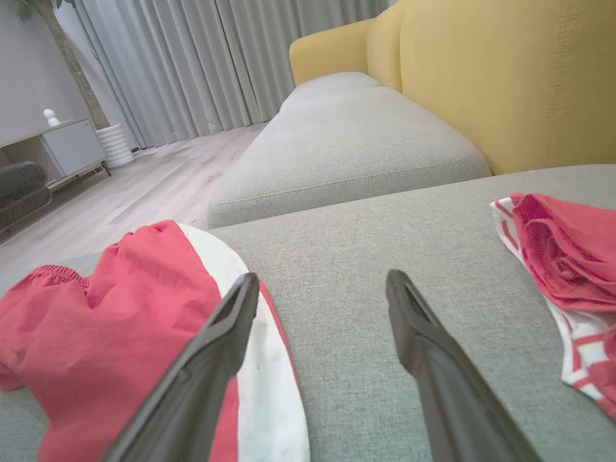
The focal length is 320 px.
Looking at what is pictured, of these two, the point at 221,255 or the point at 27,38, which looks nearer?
the point at 221,255

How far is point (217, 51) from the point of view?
3.31m

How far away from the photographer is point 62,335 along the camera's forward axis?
16.4cm

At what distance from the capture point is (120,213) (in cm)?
183.5

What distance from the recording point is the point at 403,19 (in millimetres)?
1268

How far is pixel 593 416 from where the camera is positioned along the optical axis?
0.13 m

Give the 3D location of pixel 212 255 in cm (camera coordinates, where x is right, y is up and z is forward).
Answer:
(-7.4, -1.9, 24.6)

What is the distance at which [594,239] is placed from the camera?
154 millimetres

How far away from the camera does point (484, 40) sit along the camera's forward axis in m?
0.59

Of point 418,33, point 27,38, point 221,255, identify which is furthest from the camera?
point 27,38

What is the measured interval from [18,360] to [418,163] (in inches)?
22.47

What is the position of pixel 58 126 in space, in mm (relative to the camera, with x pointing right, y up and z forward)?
(-1820, 766, 2379)

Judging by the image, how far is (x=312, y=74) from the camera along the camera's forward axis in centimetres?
273.7

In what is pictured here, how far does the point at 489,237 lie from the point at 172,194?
1.94 m

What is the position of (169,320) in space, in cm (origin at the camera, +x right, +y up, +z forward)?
(-8.2, -5.3, 18.5)

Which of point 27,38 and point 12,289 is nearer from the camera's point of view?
point 12,289

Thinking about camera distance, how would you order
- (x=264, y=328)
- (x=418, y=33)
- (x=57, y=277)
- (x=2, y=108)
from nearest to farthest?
(x=264, y=328) → (x=57, y=277) → (x=418, y=33) → (x=2, y=108)

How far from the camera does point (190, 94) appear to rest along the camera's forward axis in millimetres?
3506

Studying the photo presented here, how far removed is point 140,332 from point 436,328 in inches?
6.09

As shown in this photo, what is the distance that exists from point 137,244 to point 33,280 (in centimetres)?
11.2

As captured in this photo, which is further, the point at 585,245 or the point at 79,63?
the point at 79,63

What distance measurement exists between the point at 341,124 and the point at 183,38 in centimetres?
321.7

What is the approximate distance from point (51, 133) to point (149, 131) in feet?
4.77
